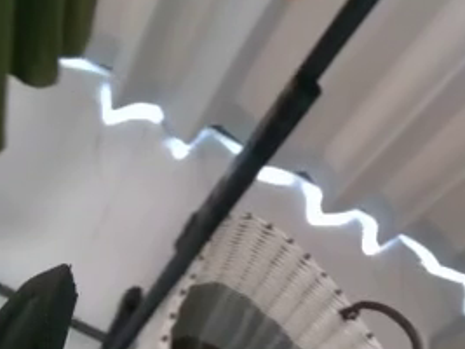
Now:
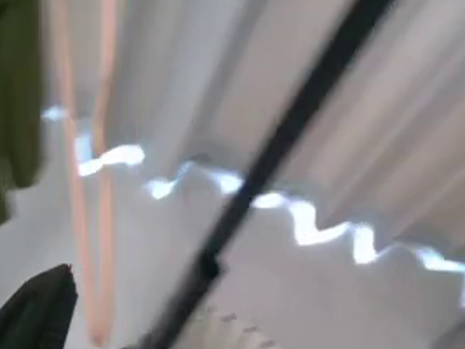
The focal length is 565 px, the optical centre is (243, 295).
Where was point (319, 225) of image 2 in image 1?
[325, 209]
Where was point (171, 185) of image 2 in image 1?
[189, 148]
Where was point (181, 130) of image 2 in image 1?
[212, 85]
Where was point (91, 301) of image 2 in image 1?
[104, 238]
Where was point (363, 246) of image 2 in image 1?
[367, 238]
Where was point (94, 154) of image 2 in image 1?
[116, 105]
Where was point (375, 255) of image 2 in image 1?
[378, 248]
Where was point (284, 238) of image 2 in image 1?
[294, 216]
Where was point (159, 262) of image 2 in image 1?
[172, 217]
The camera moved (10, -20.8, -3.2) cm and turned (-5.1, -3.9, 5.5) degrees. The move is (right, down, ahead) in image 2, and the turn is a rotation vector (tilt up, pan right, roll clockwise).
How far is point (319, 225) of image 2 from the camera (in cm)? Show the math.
Match in image 1: (325, 209)
Lens distortion: small
Without the rotation = (325, 209) rotated by (5.1, 3.9, -5.5) degrees = (355, 146)
Parallax in y = 146 - 225 = -79 px
Pixels from centre = 146 - 295 = -149 px
Depth = (focal length * move down - pixels from centre * move ahead) / parallax = (565 * (-20.8) - (-149) * (-3.2)) / (-79) = (-11752 - 476.8) / (-79) = -12228.8 / (-79) = 154.8 cm
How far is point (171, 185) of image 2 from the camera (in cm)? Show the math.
Match in image 1: (189, 148)
Lens distortion: small
Without the rotation = (189, 148) rotated by (5.1, 3.9, -5.5) degrees = (210, 98)
Parallax in y = 98 - 185 = -87 px
Pixels from centre = 98 - 295 = -197 px
Depth = (focal length * move down - pixels from centre * move ahead) / parallax = (565 * (-20.8) - (-197) * (-3.2)) / (-87) = (-11752 - 630.4) / (-87) = -12382.4 / (-87) = 142.3 cm
